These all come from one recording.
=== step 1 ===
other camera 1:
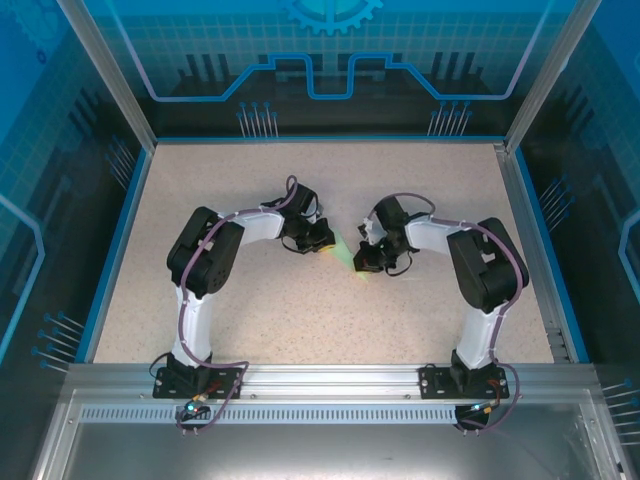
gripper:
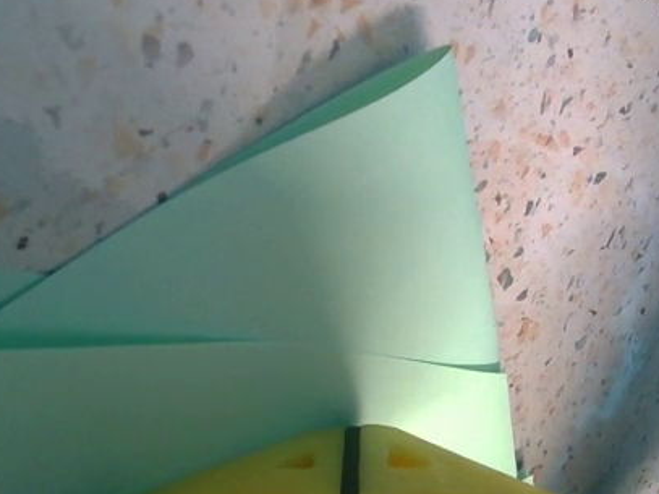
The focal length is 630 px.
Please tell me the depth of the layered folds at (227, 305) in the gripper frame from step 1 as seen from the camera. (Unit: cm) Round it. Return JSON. {"value_cm": 7}
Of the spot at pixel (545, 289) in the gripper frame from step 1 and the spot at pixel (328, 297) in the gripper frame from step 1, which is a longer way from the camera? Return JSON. {"value": "spot at pixel (545, 289) in the gripper frame from step 1"}
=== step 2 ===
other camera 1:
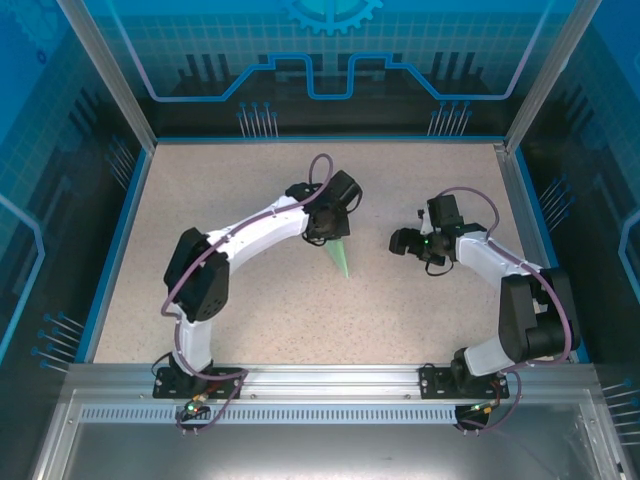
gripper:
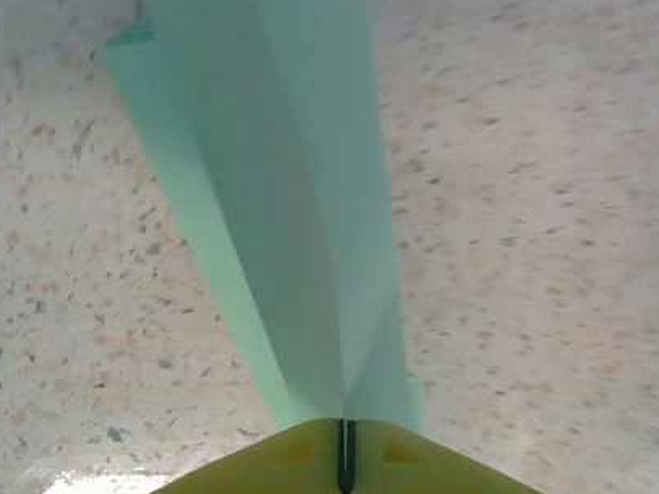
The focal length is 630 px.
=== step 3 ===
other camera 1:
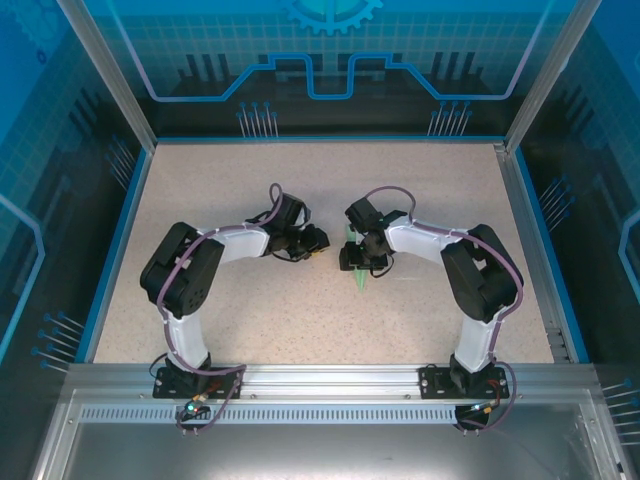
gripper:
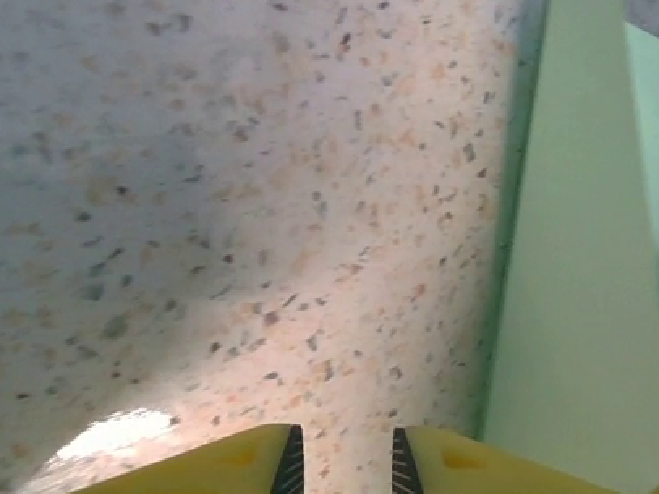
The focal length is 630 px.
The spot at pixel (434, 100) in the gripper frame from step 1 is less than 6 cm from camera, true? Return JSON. {"value": false}
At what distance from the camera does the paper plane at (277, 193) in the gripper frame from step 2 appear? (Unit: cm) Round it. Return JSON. {"value_cm": 19}
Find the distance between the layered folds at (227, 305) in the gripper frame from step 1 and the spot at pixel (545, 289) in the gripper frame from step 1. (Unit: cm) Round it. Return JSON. {"value_cm": 7}
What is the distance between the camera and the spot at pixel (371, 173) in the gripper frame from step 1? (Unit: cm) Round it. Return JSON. {"value_cm": 8}
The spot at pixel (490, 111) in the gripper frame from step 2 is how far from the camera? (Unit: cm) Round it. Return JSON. {"value_cm": 20}
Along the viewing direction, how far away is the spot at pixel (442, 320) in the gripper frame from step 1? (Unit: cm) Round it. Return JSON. {"value_cm": 10}
